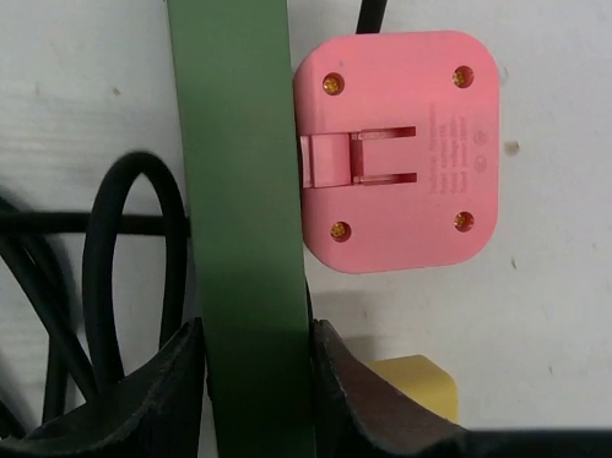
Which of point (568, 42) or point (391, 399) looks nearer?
point (391, 399)

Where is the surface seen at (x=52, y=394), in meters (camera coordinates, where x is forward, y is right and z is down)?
(0.159, -0.088, 0.058)

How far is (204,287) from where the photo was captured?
11.9 cm

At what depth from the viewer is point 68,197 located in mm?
160

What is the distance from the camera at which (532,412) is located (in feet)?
0.690

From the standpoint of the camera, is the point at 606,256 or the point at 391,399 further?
the point at 606,256

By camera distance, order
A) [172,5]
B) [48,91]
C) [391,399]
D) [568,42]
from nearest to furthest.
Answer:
[391,399] < [172,5] < [48,91] < [568,42]

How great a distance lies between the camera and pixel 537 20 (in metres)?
0.189

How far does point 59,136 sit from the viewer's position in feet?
0.515

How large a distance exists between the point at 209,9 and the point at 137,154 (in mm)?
61

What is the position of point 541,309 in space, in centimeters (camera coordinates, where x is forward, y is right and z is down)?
(20.5, 10.0, 3.4)

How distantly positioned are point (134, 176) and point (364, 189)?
0.244ft

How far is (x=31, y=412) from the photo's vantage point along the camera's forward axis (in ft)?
0.538

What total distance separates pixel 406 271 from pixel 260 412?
88 millimetres

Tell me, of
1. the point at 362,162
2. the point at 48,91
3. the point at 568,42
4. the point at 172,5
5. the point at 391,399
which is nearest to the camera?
the point at 391,399

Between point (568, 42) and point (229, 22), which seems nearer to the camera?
point (229, 22)

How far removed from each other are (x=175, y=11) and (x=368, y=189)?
65 mm

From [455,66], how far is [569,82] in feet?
0.299

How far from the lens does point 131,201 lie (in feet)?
0.540

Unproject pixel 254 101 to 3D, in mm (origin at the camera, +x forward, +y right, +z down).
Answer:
(115, -12, -31)

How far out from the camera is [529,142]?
19.4cm

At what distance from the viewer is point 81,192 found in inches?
6.32

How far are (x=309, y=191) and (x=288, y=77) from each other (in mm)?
30
